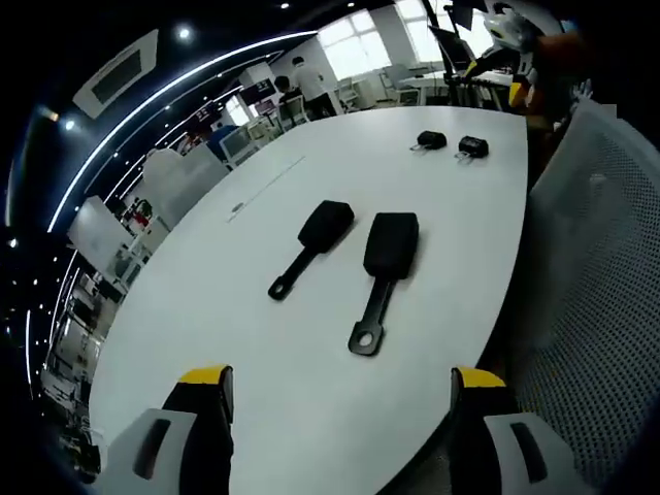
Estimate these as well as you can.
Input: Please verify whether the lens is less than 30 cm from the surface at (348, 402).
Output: Yes
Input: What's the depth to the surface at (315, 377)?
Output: 19.0 cm
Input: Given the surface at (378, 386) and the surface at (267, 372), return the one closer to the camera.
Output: The surface at (378, 386)
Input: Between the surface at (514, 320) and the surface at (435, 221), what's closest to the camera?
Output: The surface at (514, 320)
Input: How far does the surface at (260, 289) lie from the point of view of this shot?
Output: 30.1 cm
